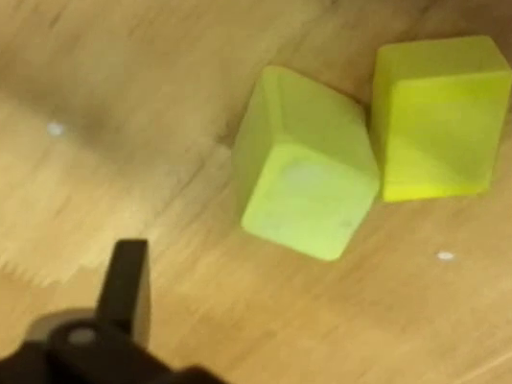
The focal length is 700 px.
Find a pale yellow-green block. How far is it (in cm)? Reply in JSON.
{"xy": [303, 152], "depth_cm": 15.5}
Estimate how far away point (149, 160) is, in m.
0.197
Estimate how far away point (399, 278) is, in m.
0.235
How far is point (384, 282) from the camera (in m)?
0.236
